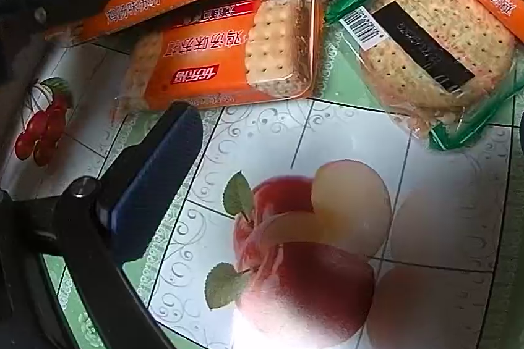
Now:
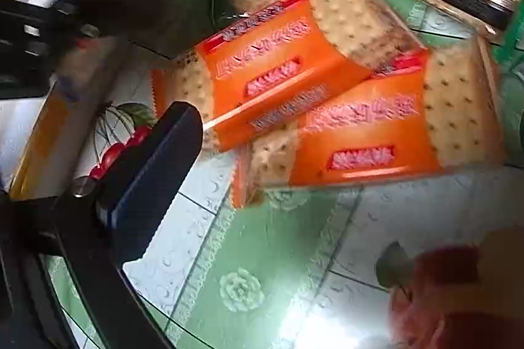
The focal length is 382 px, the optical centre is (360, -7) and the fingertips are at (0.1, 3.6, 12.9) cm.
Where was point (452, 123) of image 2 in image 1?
[265, 52]
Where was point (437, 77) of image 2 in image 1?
[263, 18]
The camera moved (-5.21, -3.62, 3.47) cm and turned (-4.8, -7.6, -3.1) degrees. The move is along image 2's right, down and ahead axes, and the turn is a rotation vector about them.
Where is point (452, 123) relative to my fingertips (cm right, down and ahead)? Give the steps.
In image 1: (265, 52)
Lens distortion: small
Corrected for the turn = (265, 52) rotated by (4.8, 7.6, 3.1) degrees = (316, 15)
Shift in x = 316 - 452 = -136 px
Pixels from centre = 316 - 360 = -44 px
Depth = (focal length * move right - pixels from centre * move ahead) / shift = (382 * (-5.21) - (-44) * 3.47) / (-136) = (-1990.22 - (-152.68)) / (-136) = -1837.54 / (-136) = 13.5 cm
Right of the camera: about 3.5 cm
Down from the camera: about 4.9 cm
From the fingertips = (right, down, depth) - fingertips = (3.5, 4.9, 13.5) - (0.1, 3.6, 12.9) = (3.4, 1.3, 0.6) cm
If I closed now, would that point be between the fingertips? maybe
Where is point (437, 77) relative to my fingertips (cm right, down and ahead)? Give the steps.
In image 1: (263, 18)
Lens distortion: small
Corrected for the turn = (263, 18) rotated by (4.8, 7.6, 3.1) degrees = (315, -18)
Shift in x = 315 - 437 = -122 px
Pixels from centre = 315 - 360 = -45 px
Depth = (focal length * move right - pixels from centre * move ahead) / shift = (382 * (-5.21) - (-45) * 3.47) / (-122) = (-1990.22 - (-156.15)) / (-122) = -1834.07 / (-122) = 15.0 cm
Right of the camera = (x - centre x) * depth / focal length = (437 - 360) * 15.0 / 382 = 3.0 cm
Down from the camera = (y - centre y) * depth / focal length = (77 - (-7)) * 15.0 / 382 = 3.3 cm
From the fingertips = (right, down, depth) - fingertips = (3.0, 3.3, 15.0) - (0.1, 3.6, 12.9) = (2.9, -0.3, 2.1) cm
If I closed now, would that point be between the fingertips? no
